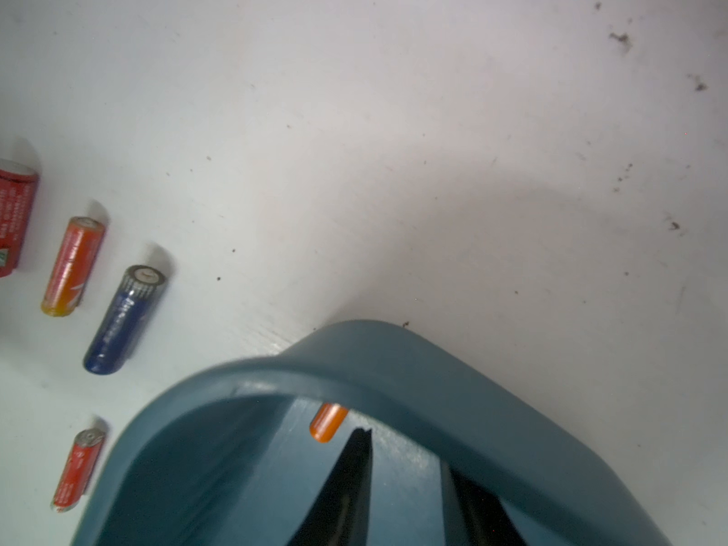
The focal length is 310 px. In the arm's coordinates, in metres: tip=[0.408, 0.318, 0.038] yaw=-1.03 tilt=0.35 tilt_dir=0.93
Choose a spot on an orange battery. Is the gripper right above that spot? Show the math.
Orange battery: at (327, 420)
Going straight down, the gripper lands at: (409, 400)
Error right in the picture: about -0.032 m
Error up in the picture: about -0.008 m
Picture right, in the arm's axes = (cos(yaw), sin(yaw)) = (cos(-1.03), sin(-1.03)) = (0.515, -0.857)
Picture up, in the arm's axes = (-sin(yaw), cos(yaw)) = (0.857, 0.515)
Move = error right * picture right + error up * picture up = -0.032 * (0.515, -0.857) + (-0.008) * (0.857, 0.515) = (-0.023, 0.023) m
New position = tip + move = (0.408, 0.318) + (-0.023, 0.023) = (0.385, 0.341) m
Length of the move = sqrt((-0.023)^2 + 0.023^2) = 0.033 m
Lined up (within 0.02 m)? 0.033 >= 0.02, so no
